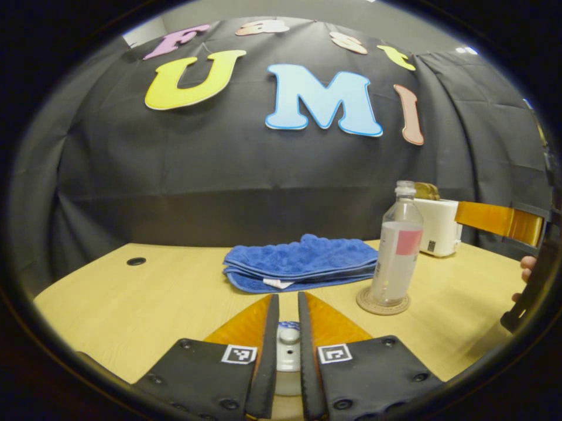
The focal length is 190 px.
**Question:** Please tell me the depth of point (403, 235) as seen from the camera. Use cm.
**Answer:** Depth: 19.5 centimetres.

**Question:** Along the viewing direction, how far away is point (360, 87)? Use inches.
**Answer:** About 18.5 inches.

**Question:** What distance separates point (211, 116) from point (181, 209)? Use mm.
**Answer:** Approximately 312 millimetres.

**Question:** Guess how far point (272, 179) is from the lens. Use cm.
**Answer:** Depth: 49.0 centimetres.

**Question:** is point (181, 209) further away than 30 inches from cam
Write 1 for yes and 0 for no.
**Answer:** 0

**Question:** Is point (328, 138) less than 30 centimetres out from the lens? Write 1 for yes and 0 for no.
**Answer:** 0

